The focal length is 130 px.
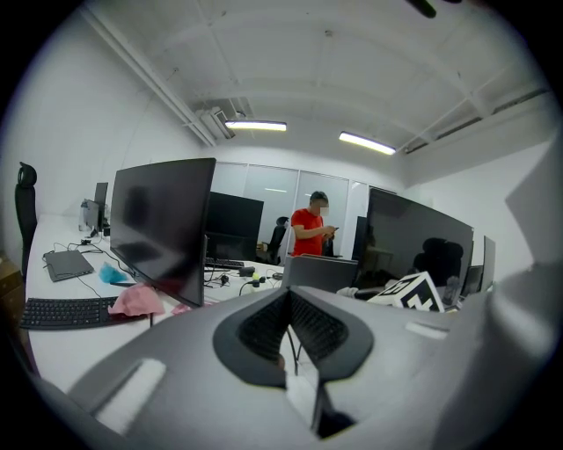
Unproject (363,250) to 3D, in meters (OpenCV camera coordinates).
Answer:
(0.188, 0.064, 0.280)

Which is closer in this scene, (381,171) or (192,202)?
(192,202)

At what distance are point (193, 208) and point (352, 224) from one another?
9.777 ft

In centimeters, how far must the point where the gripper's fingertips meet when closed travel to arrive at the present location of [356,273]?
25.0

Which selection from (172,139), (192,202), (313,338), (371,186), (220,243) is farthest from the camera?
(371,186)

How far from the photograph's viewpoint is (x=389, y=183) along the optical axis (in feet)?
8.863

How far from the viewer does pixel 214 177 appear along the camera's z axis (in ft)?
9.257

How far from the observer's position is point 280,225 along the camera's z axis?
2005 mm

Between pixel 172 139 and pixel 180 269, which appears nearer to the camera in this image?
pixel 180 269

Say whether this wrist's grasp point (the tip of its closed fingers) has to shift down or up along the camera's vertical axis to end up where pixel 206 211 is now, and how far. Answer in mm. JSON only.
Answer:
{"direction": "up", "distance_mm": 79}

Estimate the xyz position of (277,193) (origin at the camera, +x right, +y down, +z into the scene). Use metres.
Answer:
(-0.132, -0.625, 2.763)

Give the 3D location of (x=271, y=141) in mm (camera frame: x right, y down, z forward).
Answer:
(-289, -1923, 2793)

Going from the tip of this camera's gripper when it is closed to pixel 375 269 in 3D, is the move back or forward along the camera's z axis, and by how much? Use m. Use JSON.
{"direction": "forward", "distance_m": 0.168}

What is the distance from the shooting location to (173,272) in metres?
0.283

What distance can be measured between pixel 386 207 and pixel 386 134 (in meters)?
3.677

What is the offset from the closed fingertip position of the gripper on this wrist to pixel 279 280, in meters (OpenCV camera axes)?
(-0.035, 0.299, 0.655)

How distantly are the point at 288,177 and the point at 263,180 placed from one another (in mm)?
557

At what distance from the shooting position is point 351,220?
2.710 metres

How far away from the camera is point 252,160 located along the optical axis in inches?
110.20

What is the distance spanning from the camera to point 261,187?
2.777m

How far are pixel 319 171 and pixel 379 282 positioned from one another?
2840 millimetres

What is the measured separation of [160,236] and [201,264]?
0.547 feet

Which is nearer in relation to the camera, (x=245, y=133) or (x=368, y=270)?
(x=368, y=270)

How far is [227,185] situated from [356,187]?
2.932m

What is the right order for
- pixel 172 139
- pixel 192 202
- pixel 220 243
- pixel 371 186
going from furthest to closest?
1. pixel 371 186
2. pixel 172 139
3. pixel 220 243
4. pixel 192 202

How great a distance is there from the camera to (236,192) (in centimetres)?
279.2

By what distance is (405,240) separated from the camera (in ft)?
0.898
